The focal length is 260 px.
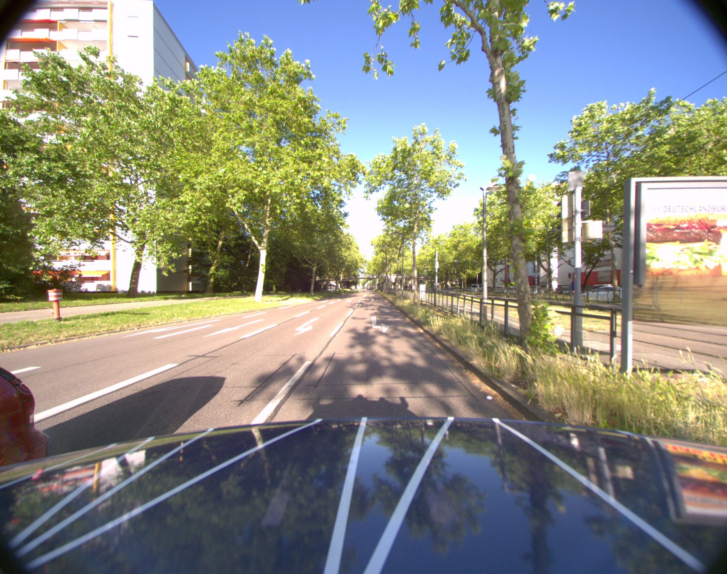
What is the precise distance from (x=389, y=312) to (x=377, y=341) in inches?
334

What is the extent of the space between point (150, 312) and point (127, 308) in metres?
2.73

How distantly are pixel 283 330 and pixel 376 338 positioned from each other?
448cm

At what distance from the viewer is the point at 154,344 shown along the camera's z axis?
838 centimetres

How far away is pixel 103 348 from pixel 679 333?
1286cm

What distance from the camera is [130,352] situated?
24.1ft

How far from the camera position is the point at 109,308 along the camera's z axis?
1521cm

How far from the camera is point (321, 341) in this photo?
8.24m

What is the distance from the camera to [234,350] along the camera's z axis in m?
7.38

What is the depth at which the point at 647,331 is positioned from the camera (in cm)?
311

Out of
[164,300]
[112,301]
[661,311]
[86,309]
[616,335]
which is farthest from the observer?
[164,300]

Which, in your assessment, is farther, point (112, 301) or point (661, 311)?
point (112, 301)

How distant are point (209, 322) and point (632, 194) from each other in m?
15.8

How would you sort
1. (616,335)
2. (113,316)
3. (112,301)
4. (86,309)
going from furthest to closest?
(112,301), (86,309), (113,316), (616,335)

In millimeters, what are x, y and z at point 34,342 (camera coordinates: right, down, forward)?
(-10120, 1599, 7815)

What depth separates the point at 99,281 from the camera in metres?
33.7

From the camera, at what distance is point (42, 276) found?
583 inches

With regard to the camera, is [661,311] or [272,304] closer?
[661,311]

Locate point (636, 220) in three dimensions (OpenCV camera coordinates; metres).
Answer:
(3.42, -0.88, 3.21)

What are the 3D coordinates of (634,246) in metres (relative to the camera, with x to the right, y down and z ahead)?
(3.37, -0.54, 3.19)

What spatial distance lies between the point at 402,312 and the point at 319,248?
100ft

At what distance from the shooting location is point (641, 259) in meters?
3.17

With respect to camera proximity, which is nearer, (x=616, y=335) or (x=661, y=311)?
(x=661, y=311)
